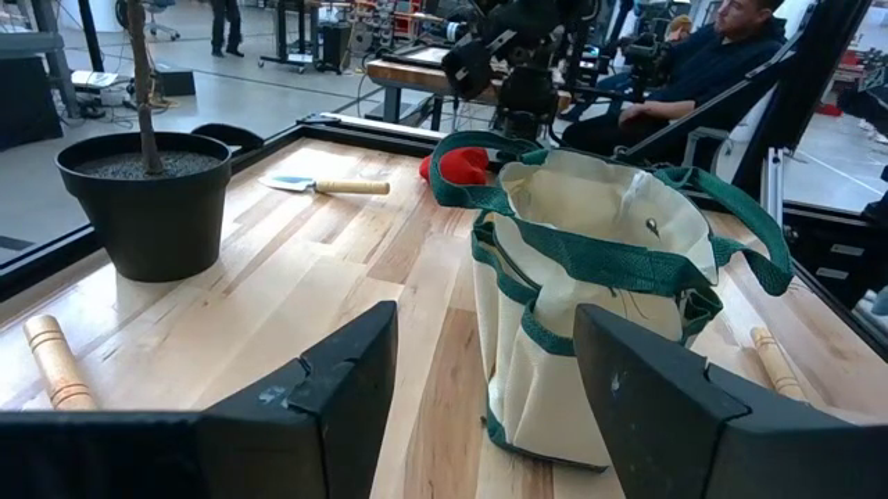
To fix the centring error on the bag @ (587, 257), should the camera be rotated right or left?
right
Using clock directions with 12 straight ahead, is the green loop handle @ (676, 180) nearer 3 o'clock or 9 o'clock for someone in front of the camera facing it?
9 o'clock
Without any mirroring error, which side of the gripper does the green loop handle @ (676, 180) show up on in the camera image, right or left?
right
